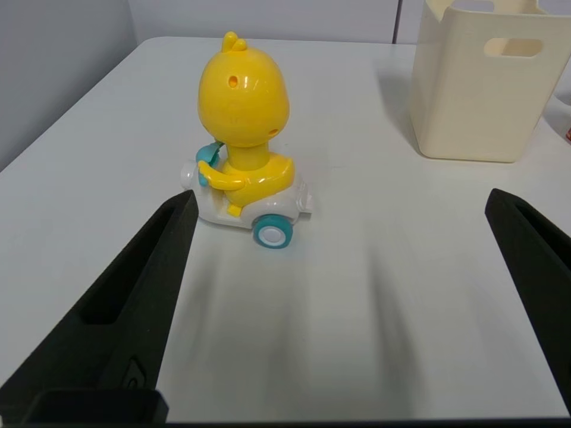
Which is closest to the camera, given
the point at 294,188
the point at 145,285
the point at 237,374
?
the point at 145,285

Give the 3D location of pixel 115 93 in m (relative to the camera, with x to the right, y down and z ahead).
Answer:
(-0.189, -0.134, 0.445)

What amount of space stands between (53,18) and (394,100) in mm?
369

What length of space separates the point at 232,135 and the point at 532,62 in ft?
0.73

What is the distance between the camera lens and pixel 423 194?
29.8cm

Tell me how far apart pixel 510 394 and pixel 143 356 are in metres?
0.18

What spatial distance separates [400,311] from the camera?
21.6 centimetres

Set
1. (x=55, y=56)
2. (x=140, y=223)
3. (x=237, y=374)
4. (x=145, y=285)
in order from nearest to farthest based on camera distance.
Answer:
(x=145, y=285) → (x=237, y=374) → (x=140, y=223) → (x=55, y=56)

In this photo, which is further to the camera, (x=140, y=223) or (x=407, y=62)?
(x=407, y=62)

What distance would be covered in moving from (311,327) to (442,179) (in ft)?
0.59

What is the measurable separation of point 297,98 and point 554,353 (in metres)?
0.39

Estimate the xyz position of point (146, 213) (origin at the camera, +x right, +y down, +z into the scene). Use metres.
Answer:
(-0.100, 0.000, 0.287)

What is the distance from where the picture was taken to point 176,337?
20.9cm

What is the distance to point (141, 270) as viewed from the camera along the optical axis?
0.302 ft

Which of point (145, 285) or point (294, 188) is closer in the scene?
point (145, 285)

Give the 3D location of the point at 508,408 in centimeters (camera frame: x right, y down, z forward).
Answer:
(10.6, 9.3, 17.2)

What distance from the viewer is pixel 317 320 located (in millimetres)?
213

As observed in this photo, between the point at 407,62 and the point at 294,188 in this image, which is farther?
the point at 407,62

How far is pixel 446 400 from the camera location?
0.578 feet

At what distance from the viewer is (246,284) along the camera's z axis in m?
0.23

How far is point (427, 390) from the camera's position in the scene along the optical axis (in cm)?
18.0

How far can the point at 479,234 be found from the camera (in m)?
0.26

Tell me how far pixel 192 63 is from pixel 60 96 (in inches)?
6.30
